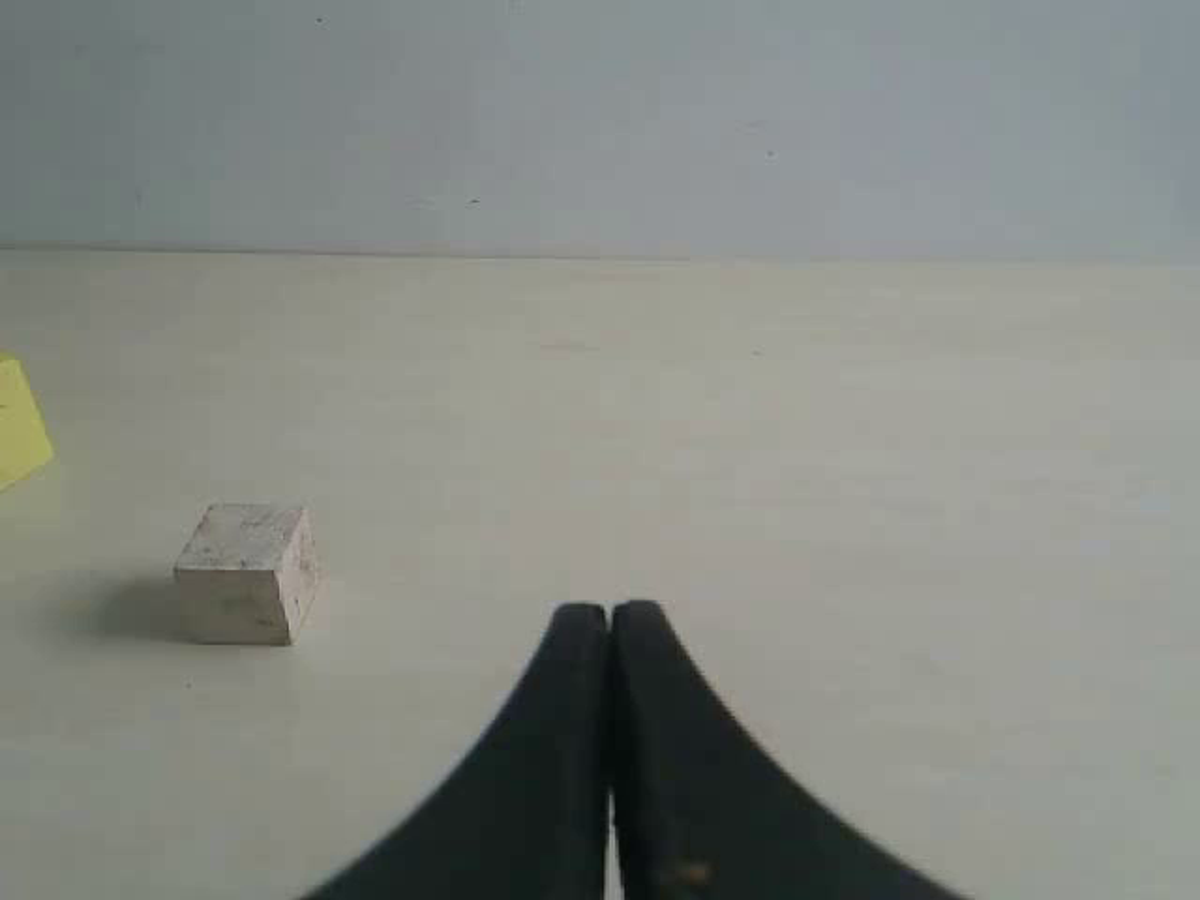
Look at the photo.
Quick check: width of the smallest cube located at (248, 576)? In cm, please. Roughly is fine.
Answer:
6 cm
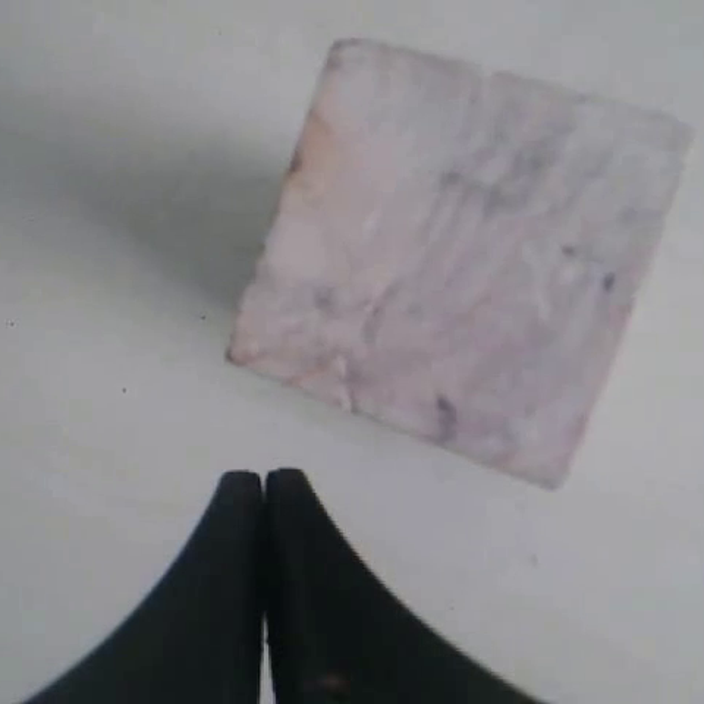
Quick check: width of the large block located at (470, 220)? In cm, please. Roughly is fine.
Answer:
4 cm
